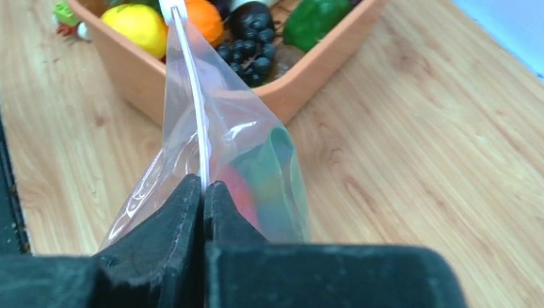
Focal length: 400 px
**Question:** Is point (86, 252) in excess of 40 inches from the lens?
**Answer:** no

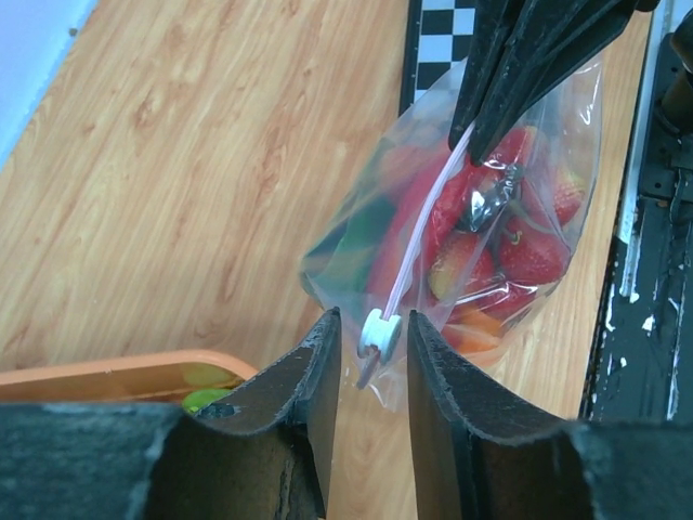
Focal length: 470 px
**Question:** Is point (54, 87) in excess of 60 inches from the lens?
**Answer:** no

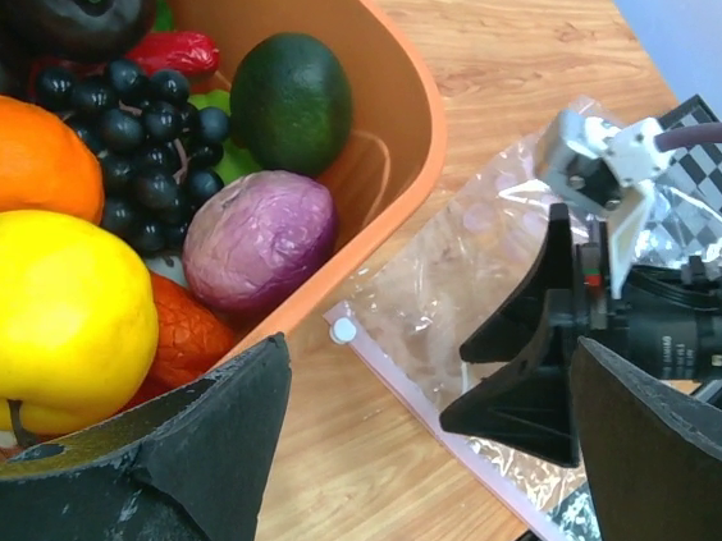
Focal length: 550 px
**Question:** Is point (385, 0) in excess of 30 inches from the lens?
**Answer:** no

